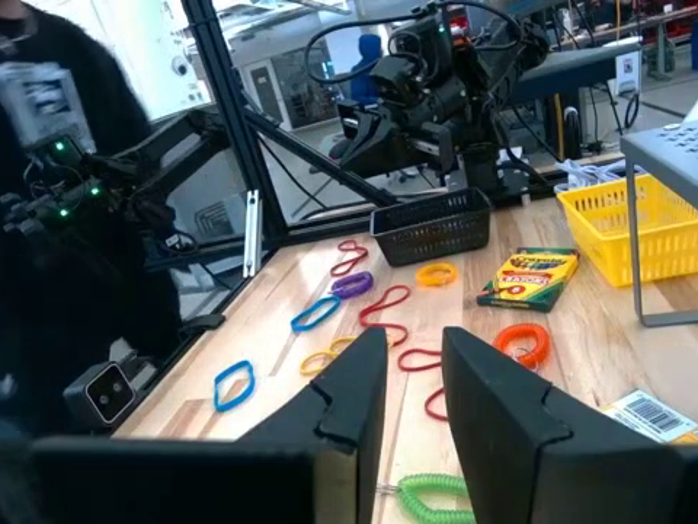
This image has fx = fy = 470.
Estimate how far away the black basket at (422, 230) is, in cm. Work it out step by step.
Actual size ~ 14.0 cm
Opposite edges: (377, 240), (489, 214)
Size in pixels = sqrt((489 - 377)**2 + (240 - 214)**2) = 115 px
Distance from the camera = focal length * actual size / size in pixels = 470 * 14.0 / 115 = 57.2 cm
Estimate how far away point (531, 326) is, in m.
0.409
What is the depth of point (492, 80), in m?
0.662
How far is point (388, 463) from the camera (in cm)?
31.8
